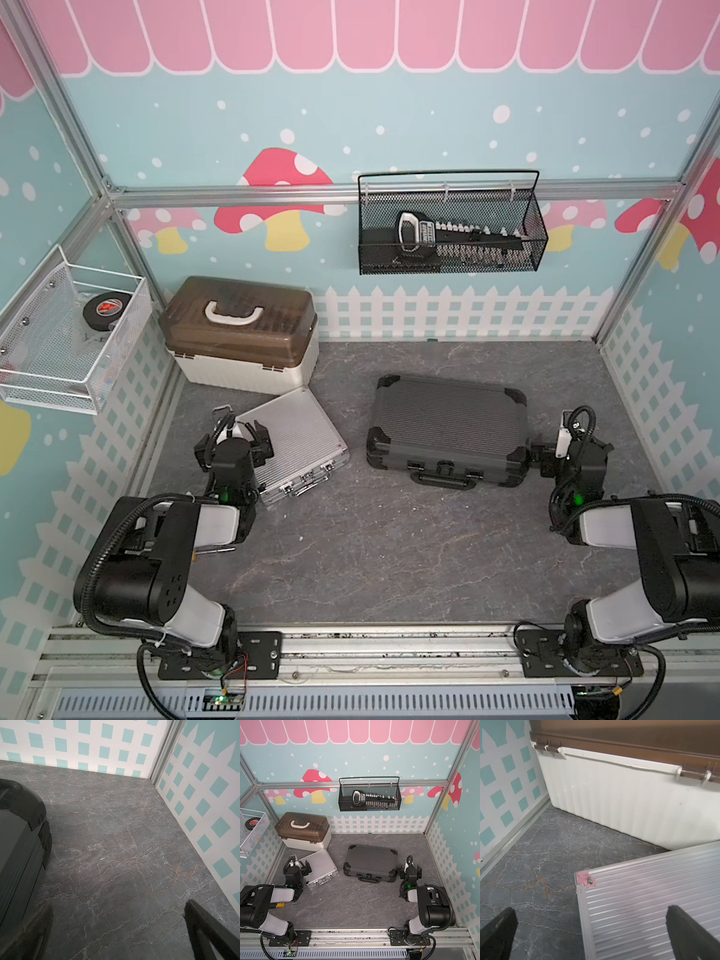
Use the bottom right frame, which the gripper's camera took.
The small silver case at pixel column 701, row 910 sideways from the fingers: how far?
A) left 9 cm B) right 9 cm
B
